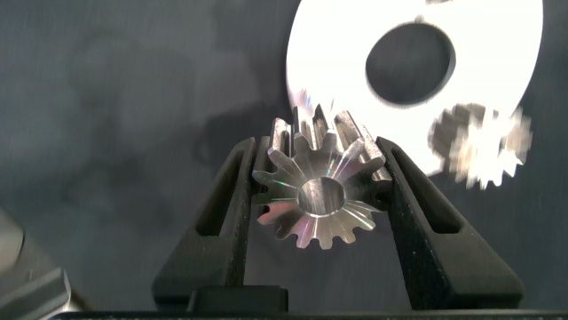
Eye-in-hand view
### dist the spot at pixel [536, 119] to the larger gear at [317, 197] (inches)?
6.5 in

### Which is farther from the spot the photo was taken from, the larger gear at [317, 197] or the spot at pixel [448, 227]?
The larger gear at [317, 197] is further away.

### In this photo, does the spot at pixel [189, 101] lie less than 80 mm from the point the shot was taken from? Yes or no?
no

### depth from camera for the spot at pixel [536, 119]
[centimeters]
Somewhere near 17.6 cm.

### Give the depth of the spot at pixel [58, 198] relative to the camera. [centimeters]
Maybe 20.5 cm.

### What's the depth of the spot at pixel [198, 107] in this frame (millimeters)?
The depth is 177 mm.

